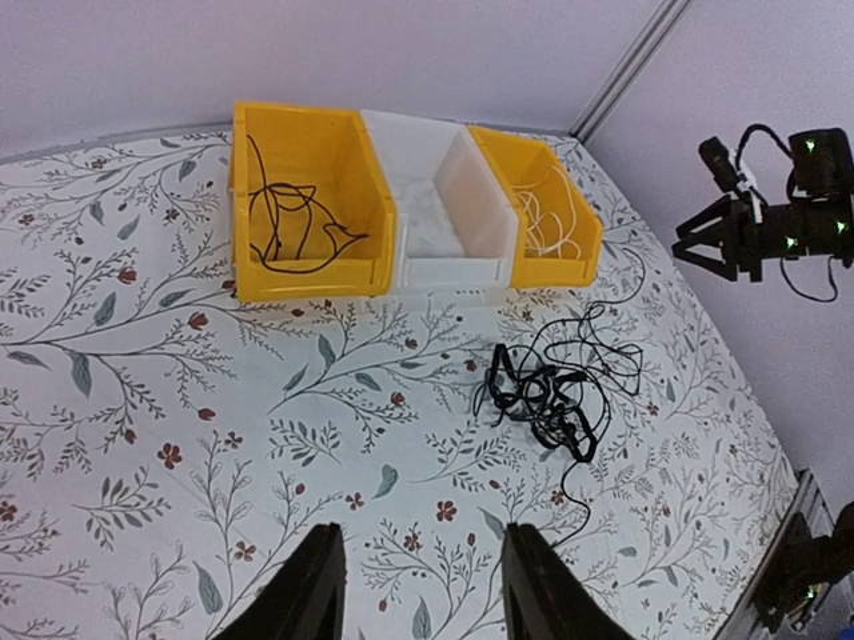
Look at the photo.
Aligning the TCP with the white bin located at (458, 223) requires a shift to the right.
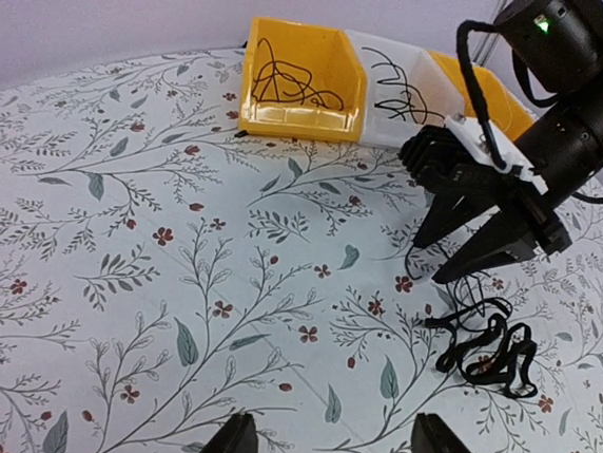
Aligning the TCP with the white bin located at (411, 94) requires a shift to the right.
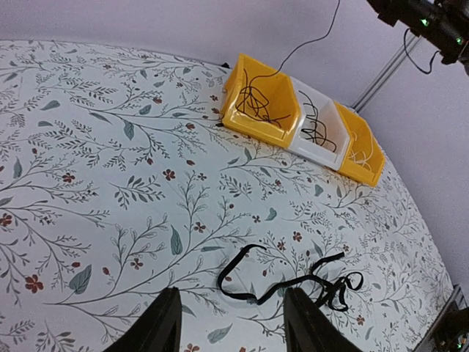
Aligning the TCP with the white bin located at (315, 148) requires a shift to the right.
